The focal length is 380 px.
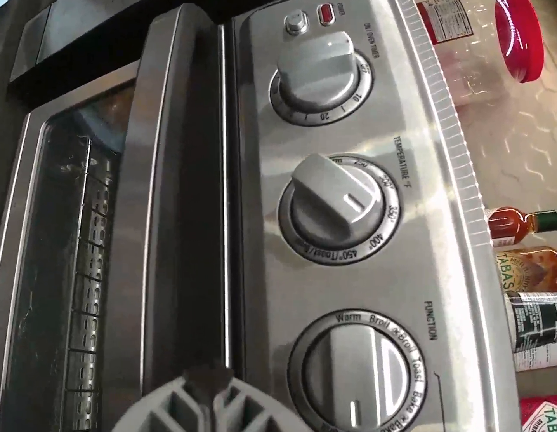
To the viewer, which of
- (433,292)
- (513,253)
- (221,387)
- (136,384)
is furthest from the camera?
(513,253)

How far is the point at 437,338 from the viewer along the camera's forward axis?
0.142 m

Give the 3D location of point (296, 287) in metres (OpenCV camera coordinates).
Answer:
(0.009, 0.030, 0.163)

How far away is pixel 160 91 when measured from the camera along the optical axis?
0.551 feet

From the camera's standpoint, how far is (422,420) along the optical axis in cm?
13.1

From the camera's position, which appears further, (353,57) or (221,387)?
(353,57)

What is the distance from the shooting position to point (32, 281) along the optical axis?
247mm

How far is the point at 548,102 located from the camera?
1.781 feet

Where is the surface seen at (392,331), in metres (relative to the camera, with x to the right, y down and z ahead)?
(0.044, 0.043, 0.144)

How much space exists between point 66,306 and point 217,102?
7.36 inches

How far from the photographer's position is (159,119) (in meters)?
0.159

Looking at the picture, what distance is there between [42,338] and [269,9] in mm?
268

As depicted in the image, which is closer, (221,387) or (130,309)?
(221,387)

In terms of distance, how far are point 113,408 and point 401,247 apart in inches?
4.94

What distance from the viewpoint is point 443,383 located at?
13.5cm

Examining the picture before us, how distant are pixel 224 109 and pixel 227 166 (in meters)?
0.036

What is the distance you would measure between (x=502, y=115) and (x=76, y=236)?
577mm

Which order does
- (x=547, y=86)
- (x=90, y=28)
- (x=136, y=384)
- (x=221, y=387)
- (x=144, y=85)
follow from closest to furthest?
(x=221, y=387) → (x=136, y=384) → (x=144, y=85) → (x=90, y=28) → (x=547, y=86)

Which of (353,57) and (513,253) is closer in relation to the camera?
(353,57)

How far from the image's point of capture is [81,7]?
31.0cm

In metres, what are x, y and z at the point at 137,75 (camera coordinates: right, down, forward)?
(-0.066, -0.070, 0.180)

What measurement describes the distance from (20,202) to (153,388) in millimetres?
225

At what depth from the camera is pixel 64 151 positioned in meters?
0.287
